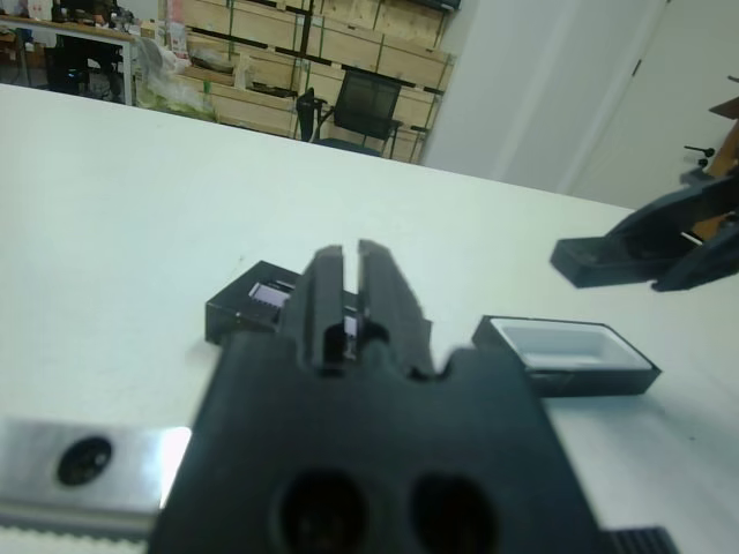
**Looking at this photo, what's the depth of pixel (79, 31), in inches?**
I'd say 93.6 in.

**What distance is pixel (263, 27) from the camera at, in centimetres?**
245.5 cm, roughly.

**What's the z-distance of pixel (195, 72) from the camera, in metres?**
Maybe 2.384 m.

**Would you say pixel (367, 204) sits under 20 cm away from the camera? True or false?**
False.

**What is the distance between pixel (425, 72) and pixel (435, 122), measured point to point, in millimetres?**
Around 365 mm.

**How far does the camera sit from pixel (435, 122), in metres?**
Somewhere near 2.552 m.

